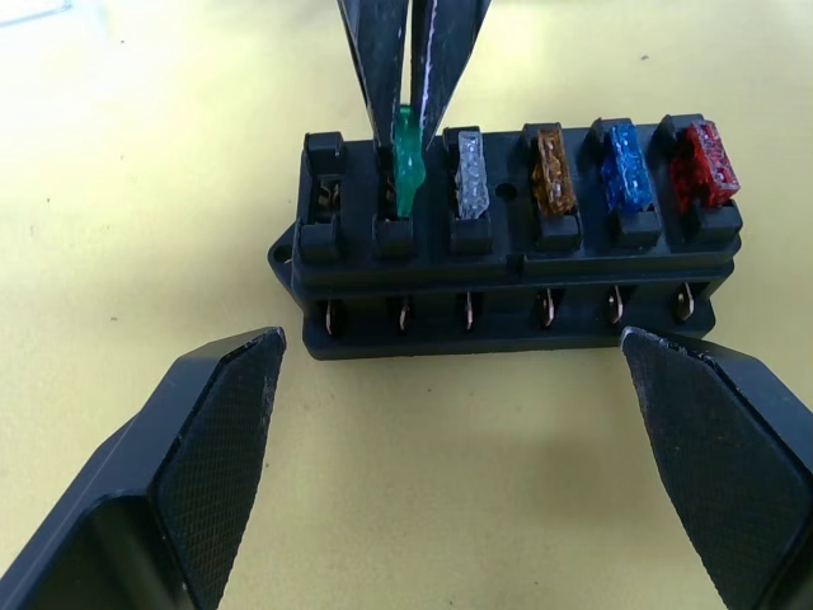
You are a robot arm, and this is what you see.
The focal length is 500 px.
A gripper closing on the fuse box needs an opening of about 5.0 centimeters.
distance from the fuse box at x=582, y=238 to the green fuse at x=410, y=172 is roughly 3.8 centimeters
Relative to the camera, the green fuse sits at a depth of 9.4 centimeters.
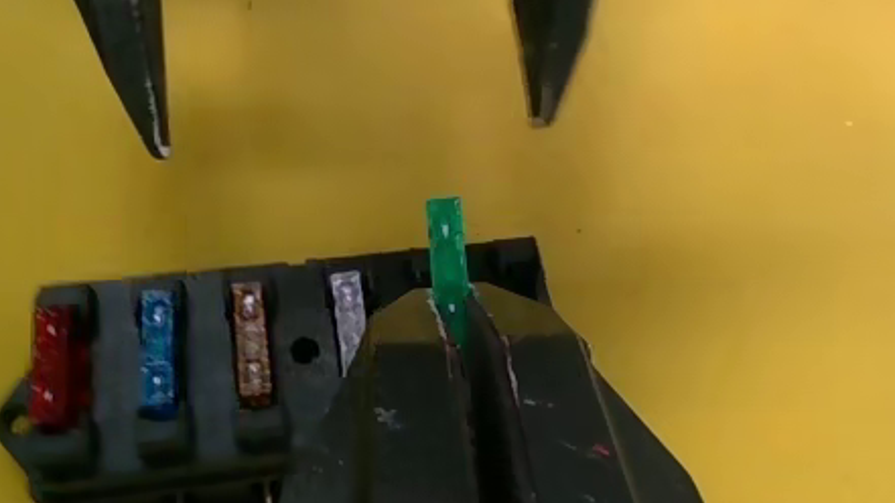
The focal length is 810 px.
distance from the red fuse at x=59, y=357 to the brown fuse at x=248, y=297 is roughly 3.0 centimeters
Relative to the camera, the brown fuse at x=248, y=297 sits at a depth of 13.0 centimeters.
